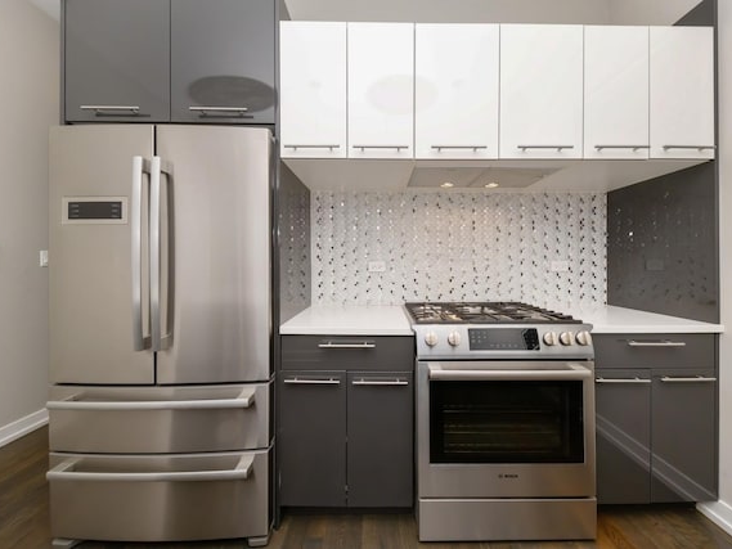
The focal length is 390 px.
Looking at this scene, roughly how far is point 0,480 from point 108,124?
2.04 m

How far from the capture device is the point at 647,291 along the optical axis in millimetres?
2162

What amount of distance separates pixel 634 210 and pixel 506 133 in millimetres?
1036

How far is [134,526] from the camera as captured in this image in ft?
5.37

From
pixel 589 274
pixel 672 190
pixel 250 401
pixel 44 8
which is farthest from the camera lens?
pixel 44 8

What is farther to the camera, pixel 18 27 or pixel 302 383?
pixel 18 27

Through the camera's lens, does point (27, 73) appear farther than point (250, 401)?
Yes

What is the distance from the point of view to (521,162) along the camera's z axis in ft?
6.21

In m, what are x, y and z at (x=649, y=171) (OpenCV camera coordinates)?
(1.48, -0.54, 2.02)

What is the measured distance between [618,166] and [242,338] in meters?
1.97

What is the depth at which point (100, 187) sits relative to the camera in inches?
63.6

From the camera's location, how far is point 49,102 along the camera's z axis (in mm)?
3069

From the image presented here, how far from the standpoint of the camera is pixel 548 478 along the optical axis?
5.40 ft

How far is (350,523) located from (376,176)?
1.71 meters

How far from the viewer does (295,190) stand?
6.87 feet

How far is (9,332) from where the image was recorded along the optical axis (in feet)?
9.03

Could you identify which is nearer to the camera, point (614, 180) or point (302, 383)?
point (302, 383)

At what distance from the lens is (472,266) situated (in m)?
2.47

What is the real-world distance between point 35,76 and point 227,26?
2.19m

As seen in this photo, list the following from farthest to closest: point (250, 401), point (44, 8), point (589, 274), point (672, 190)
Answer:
point (44, 8)
point (589, 274)
point (672, 190)
point (250, 401)

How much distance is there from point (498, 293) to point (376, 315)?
890mm

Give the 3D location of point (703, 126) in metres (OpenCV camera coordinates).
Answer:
(1.58, -0.69, 1.80)

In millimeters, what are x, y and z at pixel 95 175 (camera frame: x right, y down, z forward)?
(-1081, -397, 1612)
